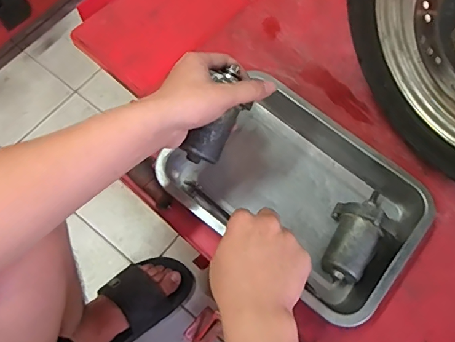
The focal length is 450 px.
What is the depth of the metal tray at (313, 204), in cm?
56.0
